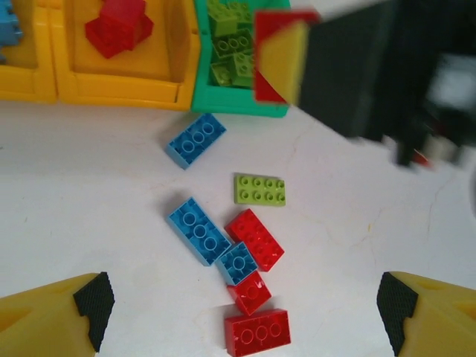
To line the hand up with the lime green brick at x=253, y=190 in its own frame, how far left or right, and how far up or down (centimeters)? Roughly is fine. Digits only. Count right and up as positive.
(1, -9)
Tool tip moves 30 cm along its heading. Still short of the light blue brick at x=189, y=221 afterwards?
Nope.
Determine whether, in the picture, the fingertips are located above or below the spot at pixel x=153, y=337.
Above.
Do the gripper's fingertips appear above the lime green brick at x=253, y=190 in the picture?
Nope.
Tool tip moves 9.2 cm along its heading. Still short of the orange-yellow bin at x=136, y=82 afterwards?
Yep.
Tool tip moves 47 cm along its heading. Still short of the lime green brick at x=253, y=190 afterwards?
Nope.
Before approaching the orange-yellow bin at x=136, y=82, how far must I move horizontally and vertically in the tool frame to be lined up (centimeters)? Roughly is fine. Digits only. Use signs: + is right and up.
(-10, 4)
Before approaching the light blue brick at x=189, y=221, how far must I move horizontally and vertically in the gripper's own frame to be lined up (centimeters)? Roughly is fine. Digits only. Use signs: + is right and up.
(-5, -9)
